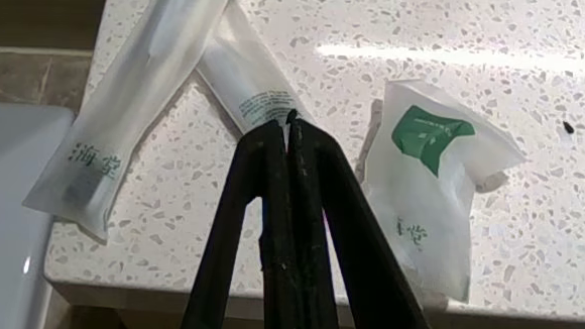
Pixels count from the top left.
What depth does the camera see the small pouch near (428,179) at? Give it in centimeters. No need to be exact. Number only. 26
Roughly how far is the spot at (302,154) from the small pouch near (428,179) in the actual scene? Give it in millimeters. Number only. 149
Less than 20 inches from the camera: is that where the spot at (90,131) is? yes
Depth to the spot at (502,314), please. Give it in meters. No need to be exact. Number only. 0.27
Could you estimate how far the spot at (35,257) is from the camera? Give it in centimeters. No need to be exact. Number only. 49
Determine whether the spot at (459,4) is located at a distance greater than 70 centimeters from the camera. no
